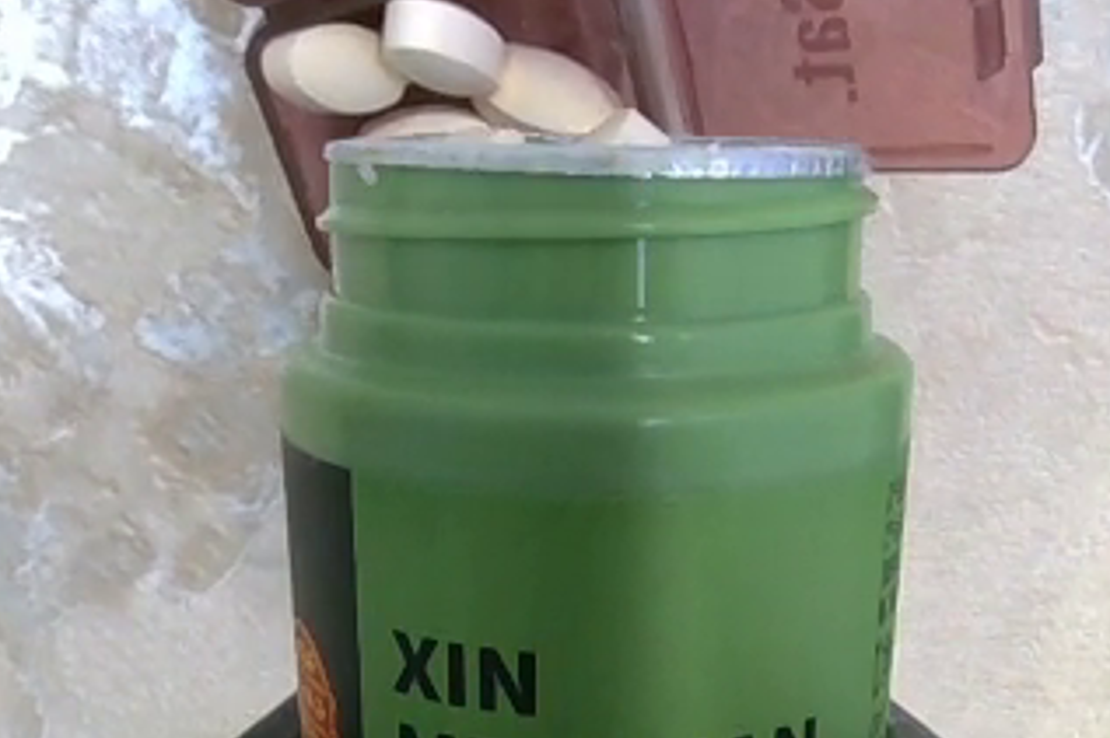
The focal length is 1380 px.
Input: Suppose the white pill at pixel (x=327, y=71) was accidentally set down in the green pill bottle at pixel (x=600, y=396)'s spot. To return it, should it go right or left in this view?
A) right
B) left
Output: B)
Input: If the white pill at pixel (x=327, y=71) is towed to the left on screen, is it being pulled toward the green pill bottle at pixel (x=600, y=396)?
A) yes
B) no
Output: B)
